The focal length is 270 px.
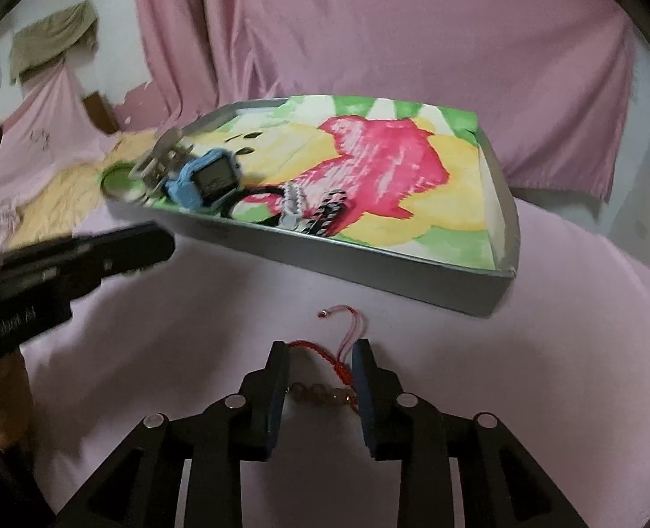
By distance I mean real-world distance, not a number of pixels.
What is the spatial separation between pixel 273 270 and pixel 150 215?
11.5 centimetres

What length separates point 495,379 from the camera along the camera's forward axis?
0.357 feet

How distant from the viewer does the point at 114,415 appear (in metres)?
0.100

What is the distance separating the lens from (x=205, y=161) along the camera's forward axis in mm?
179

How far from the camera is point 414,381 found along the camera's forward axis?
114mm

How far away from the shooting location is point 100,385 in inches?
4.36

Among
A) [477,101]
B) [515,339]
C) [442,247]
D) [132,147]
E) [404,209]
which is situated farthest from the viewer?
[132,147]

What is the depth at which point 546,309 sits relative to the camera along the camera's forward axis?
0.131 metres

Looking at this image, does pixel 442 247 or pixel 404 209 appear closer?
pixel 442 247

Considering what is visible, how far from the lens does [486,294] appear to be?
116 mm

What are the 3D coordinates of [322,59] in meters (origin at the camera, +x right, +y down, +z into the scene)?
(0.000, -0.682, 0.726)

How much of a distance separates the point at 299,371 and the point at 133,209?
18.6 centimetres

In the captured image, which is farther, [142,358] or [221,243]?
[221,243]

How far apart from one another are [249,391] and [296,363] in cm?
4.5

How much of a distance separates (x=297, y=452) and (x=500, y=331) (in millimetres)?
122

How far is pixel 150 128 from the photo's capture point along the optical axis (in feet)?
5.145

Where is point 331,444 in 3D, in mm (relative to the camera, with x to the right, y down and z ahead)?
(3, 76, 98)

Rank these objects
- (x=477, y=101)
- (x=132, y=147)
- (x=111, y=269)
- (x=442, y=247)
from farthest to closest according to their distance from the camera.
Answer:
1. (x=132, y=147)
2. (x=477, y=101)
3. (x=442, y=247)
4. (x=111, y=269)

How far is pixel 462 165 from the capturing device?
231mm

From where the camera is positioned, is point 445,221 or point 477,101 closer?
point 445,221

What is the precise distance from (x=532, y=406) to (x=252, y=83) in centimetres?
102.0

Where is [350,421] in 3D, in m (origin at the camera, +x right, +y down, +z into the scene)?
(0.011, 0.068, 0.104)

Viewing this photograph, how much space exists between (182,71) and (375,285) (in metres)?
1.675
